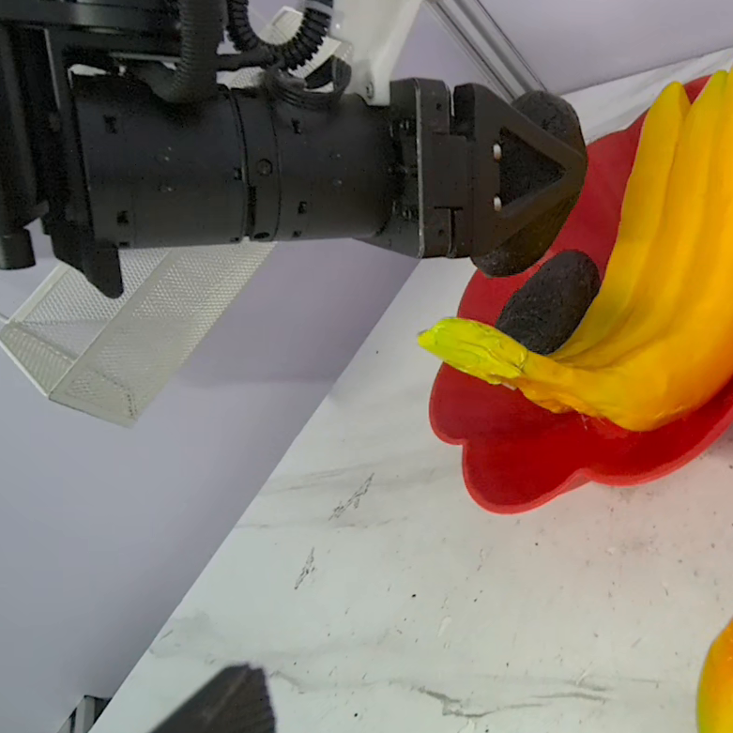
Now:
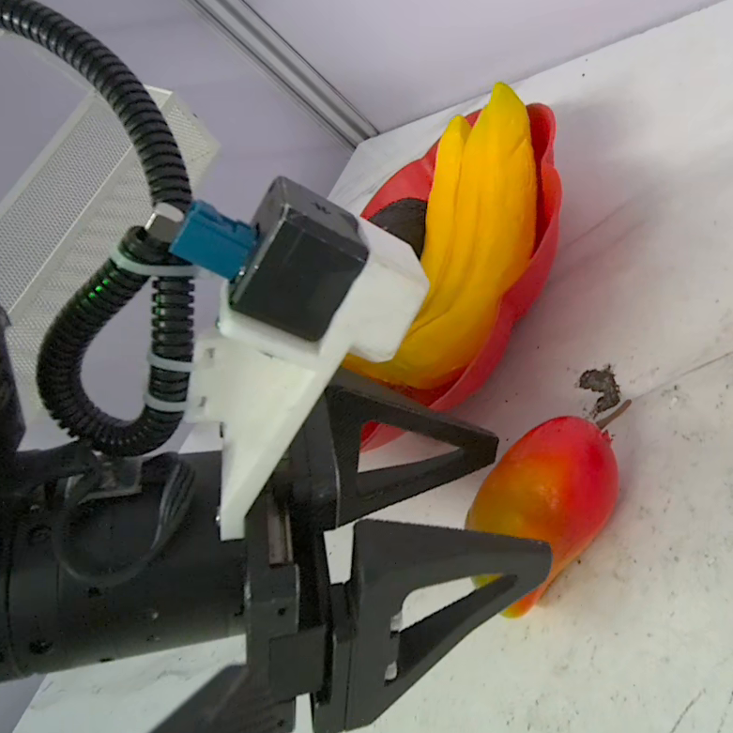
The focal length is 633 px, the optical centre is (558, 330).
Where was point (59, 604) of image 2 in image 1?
moved
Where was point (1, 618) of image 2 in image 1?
moved
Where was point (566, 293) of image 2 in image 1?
out of view
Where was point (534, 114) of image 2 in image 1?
out of view
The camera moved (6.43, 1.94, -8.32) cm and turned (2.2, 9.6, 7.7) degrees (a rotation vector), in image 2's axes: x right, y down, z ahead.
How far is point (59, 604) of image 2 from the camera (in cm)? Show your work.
Match in image 1: it moved, so can't triangulate
Estimated depth ~ 17.1 cm
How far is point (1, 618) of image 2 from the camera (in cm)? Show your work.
Match in image 1: it moved, so can't triangulate
Estimated depth ~ 16.6 cm
